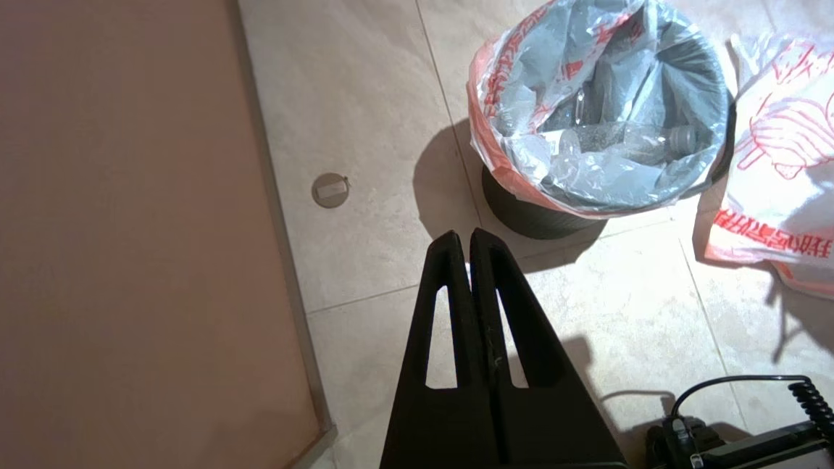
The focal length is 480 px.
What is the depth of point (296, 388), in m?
0.586
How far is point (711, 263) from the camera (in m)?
0.762
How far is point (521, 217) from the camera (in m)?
0.711
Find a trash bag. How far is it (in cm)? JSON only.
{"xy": [598, 95], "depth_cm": 57.9}
